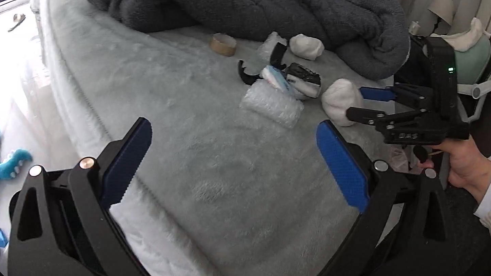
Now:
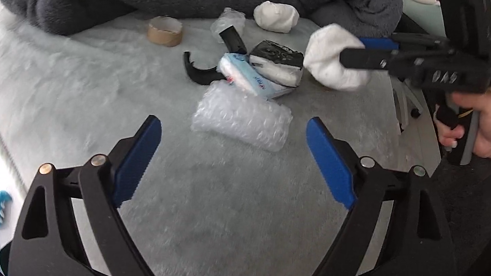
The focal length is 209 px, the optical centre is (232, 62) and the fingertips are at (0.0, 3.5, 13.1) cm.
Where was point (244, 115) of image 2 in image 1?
[274, 100]
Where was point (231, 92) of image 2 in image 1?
[268, 86]
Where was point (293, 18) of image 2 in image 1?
[318, 49]
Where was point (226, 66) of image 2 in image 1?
[266, 73]
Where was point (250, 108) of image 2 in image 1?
[278, 97]
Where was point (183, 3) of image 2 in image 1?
[239, 26]
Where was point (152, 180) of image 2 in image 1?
[211, 130]
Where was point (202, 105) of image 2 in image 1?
[250, 90]
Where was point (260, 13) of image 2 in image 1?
[294, 42]
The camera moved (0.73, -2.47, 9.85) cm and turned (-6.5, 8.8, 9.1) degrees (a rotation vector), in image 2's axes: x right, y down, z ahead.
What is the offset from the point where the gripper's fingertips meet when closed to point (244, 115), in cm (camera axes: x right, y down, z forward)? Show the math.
Match in image 1: (274, 100)
Lens distortion: small
Without the rotation = (274, 100) rotated by (6.5, -8.8, -9.1) degrees = (245, 71)
Parallax in y = 71 - 115 = -44 px
Pixels from centre = 71 - 62 = 9 px
Depth = (focal length * move down - pixels from centre * move ahead) / parallax = (209 * (-2.47) - 9 * 9.85) / (-44) = (-516.23 - 88.65) / (-44) = -604.88 / (-44) = 13.7 cm
Right of the camera = (x - centre x) * depth / focal length = (244 - 232) * 13.7 / 209 = 0.8 cm
Down from the camera = (y - centre y) * depth / focal length = (115 - 62) * 13.7 / 209 = 3.5 cm
Offset = (right, down, depth) - fingertips = (0.8, 3.5, 13.7) - (0.0, 3.5, 13.1) = (0.8, 0.0, 0.6) cm
Would the fingertips close on that exact spot? maybe
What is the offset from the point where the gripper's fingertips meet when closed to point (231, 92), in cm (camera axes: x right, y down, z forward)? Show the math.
Match in image 1: (268, 86)
Lens distortion: small
Without the rotation = (268, 86) rotated by (6.5, -8.8, -9.1) degrees = (237, 59)
Parallax in y = 59 - 92 = -33 px
Pixels from centre = 59 - 62 = -3 px
Depth = (focal length * move down - pixels from centre * move ahead) / parallax = (209 * (-2.47) - (-3) * 9.85) / (-33) = (-516.23 - (-29.55)) / (-33) = -486.68 / (-33) = 14.7 cm
Right of the camera = (x - centre x) * depth / focal length = (231 - 232) * 14.7 / 209 = -0.1 cm
Down from the camera = (y - centre y) * depth / focal length = (92 - 62) * 14.7 / 209 = 2.1 cm
Offset = (right, down, depth) - fingertips = (-0.1, 2.1, 14.7) - (0.0, 3.5, 13.1) = (-0.1, -1.4, 1.6) cm
Would the fingertips close on that exact spot? no
